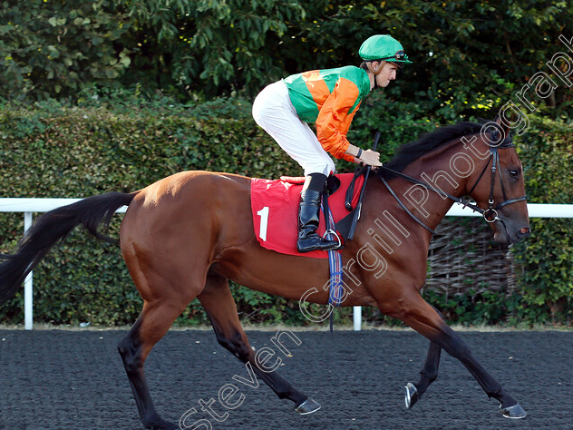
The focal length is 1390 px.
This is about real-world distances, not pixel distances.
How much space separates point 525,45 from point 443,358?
6.00 meters

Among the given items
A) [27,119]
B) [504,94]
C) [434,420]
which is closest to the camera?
[434,420]

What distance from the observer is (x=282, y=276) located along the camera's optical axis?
766 centimetres

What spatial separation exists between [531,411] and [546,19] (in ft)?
23.4

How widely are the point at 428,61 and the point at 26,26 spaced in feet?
13.9

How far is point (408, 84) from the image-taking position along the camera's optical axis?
1540 cm

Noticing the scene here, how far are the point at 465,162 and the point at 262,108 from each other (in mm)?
1197

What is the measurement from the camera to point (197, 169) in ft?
39.5

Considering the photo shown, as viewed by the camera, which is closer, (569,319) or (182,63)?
(569,319)

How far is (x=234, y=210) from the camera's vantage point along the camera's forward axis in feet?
25.2

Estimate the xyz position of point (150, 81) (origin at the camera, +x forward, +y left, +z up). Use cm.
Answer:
(1556, 152, 149)

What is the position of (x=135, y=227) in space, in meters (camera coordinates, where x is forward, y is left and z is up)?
(7.51, 0.81, -0.07)

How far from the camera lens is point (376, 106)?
12.8 m

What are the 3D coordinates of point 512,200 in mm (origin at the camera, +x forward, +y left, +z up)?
(7774, -1268, 84)

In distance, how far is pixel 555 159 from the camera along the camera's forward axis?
12128 mm

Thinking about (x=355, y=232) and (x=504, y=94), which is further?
(x=504, y=94)

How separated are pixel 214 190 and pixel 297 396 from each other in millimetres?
1243

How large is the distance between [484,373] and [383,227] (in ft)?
3.28

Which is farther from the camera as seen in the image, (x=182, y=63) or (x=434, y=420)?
(x=182, y=63)

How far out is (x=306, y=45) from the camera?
52.2 ft

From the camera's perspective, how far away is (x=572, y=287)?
1220cm

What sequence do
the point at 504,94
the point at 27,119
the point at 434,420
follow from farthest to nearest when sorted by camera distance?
1. the point at 504,94
2. the point at 27,119
3. the point at 434,420

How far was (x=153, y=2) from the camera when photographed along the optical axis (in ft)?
46.7
